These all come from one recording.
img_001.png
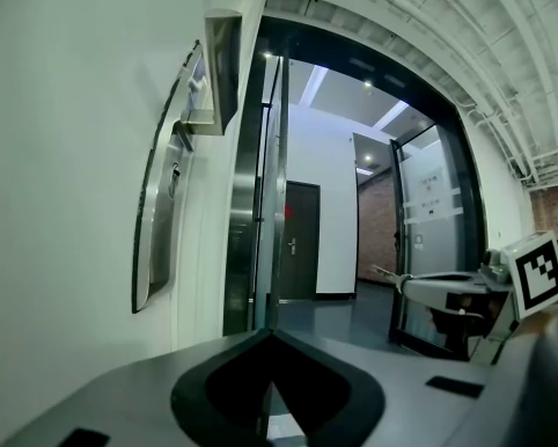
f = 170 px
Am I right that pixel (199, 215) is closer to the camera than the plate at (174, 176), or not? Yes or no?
no
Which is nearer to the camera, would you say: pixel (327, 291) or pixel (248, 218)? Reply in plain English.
Between pixel (327, 291) and pixel (248, 218), the one closer to the camera is pixel (248, 218).
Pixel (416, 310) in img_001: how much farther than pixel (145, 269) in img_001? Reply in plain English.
The extra depth of pixel (416, 310) in img_001 over pixel (145, 269) in img_001 is 121 cm.
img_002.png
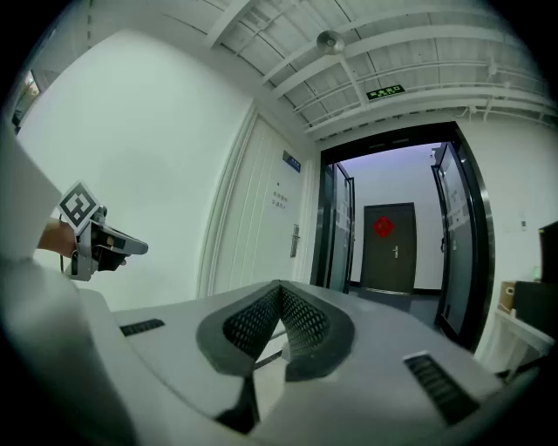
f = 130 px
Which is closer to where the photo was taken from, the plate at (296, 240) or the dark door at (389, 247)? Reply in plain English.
Of the dark door at (389, 247) and the plate at (296, 240), the one nearer the lens is the plate.
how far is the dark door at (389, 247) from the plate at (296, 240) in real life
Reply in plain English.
Straight-line distance, the plate at (296, 240) to the dark door at (389, 247): 300 cm.
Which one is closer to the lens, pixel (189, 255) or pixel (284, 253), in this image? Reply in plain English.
For pixel (189, 255) versus pixel (284, 253), closer to the camera is pixel (189, 255).
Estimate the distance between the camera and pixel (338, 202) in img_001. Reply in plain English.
The scene depth at pixel (338, 202) in img_001 is 355 cm.
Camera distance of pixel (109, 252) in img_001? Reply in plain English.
Pixel (109, 252) in img_001 is at a depth of 9 cm.
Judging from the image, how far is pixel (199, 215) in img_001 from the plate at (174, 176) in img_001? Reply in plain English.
The plate at (174, 176) in img_001 lies at a distance from pixel (199, 215) in img_001 of about 7 cm.
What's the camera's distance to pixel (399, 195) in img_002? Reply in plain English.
Along the camera's viewing axis, pixel (399, 195) in img_002 is 283 cm out.
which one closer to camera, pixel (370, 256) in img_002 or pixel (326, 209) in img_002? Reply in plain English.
From the camera's viewpoint, the closer of pixel (370, 256) in img_002 and pixel (326, 209) in img_002 is pixel (326, 209) in img_002.
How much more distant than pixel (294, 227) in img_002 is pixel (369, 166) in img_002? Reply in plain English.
Relative to pixel (294, 227) in img_002, pixel (369, 166) in img_002 is further back by 226 cm.
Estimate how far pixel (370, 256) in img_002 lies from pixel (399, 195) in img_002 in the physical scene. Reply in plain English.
Pixel (399, 195) in img_002 and pixel (370, 256) in img_002 sit about 185 cm from each other.
